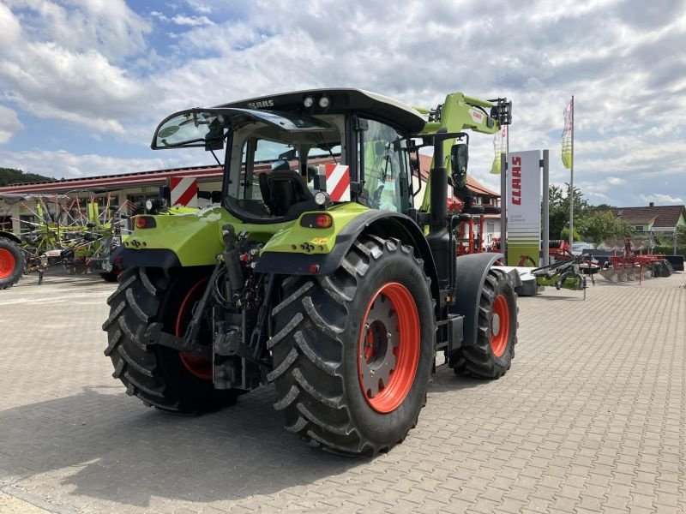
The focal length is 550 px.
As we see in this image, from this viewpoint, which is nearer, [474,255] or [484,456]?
[484,456]

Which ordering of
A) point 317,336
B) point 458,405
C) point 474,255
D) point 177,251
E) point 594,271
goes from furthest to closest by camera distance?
point 594,271, point 474,255, point 458,405, point 177,251, point 317,336

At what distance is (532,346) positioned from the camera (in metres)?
7.84

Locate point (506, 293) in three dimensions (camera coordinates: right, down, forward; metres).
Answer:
(1.84, 0.41, 6.21)

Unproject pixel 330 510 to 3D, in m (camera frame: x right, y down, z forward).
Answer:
(-0.07, 1.42, 3.08)

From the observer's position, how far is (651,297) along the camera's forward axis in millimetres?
14453

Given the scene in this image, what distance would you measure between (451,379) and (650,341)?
4.03m

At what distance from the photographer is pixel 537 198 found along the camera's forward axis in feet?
49.6

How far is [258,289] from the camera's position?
3994mm

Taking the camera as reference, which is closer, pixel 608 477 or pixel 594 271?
pixel 608 477

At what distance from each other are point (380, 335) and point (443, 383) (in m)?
2.02

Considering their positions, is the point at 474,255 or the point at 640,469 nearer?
the point at 640,469

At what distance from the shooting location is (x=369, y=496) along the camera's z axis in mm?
3236

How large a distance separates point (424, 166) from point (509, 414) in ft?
8.22

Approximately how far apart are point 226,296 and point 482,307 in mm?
2701

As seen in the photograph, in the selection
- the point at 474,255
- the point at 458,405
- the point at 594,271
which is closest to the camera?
the point at 458,405

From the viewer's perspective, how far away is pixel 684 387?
5.58 metres

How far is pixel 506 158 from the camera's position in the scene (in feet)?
50.8

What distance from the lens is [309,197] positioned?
14.4 ft

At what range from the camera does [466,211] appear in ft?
18.7

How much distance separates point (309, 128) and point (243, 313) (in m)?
1.40

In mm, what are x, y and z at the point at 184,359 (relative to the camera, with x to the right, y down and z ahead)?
(-1305, 845, 4551)

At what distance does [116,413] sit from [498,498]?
3.37m
